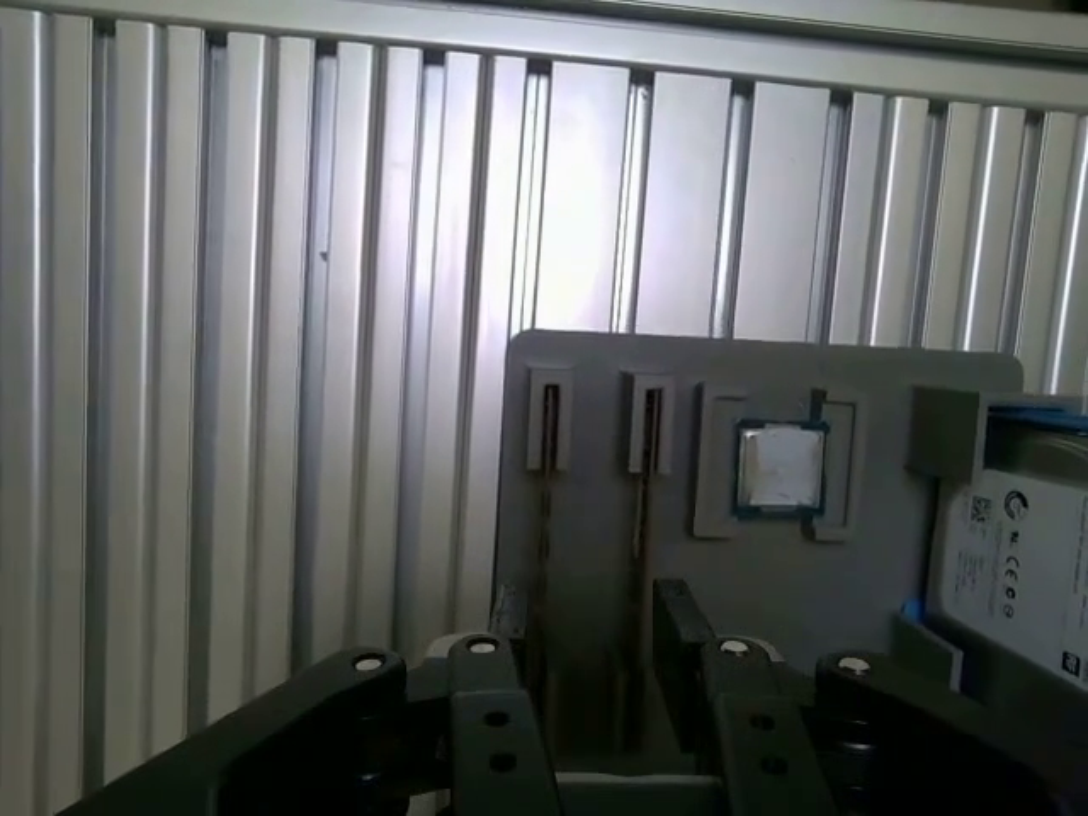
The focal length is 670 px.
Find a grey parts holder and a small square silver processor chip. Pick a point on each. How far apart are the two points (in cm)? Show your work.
Grey parts holder: at (624, 492), depth ≈ 25.8 cm
Small square silver processor chip: at (779, 458), depth ≈ 25.0 cm
Difference across the image ≈ 5.8 cm
Depth difference = 25.8 − 25.0 = 0.8 cm
Distance = √(difference across the image² + depth difference²) = √(5.8² + 0.8²) = 5.9 cm
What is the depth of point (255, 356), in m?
0.257
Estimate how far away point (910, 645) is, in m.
0.258
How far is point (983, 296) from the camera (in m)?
0.268
